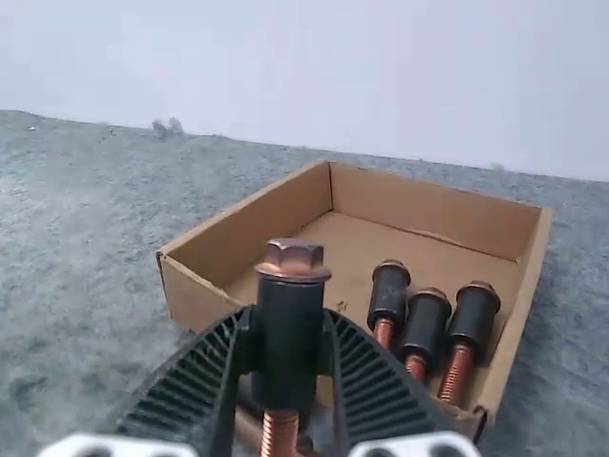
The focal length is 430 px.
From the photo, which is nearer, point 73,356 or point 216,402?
point 216,402

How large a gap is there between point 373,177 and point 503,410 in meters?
0.162

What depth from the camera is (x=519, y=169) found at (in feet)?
1.270

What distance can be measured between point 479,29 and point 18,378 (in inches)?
15.13

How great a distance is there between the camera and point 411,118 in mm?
402

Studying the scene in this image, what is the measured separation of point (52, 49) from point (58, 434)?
51.1 cm

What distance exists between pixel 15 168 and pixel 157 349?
32.3 cm

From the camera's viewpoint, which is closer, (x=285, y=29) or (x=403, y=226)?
(x=403, y=226)

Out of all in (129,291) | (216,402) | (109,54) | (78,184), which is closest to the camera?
(216,402)

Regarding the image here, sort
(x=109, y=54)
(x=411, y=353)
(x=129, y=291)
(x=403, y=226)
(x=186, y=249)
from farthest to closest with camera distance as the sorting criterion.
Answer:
(x=109, y=54) > (x=403, y=226) > (x=129, y=291) > (x=186, y=249) > (x=411, y=353)

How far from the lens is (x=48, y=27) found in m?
0.508

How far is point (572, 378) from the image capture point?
0.193 metres

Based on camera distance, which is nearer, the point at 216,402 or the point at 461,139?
the point at 216,402

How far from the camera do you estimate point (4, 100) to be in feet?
1.968

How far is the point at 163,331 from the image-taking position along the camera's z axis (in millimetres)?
219

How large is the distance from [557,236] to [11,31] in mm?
646

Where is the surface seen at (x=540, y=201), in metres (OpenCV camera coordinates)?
(0.177, -0.022, 0.336)

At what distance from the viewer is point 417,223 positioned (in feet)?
0.940

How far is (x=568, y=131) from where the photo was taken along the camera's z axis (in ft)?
1.176

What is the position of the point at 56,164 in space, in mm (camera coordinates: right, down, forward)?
(-255, -64, 427)

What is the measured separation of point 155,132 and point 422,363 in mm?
433

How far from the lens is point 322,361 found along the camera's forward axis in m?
0.116

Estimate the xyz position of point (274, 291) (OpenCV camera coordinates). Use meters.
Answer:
(-0.010, 0.016, 0.111)
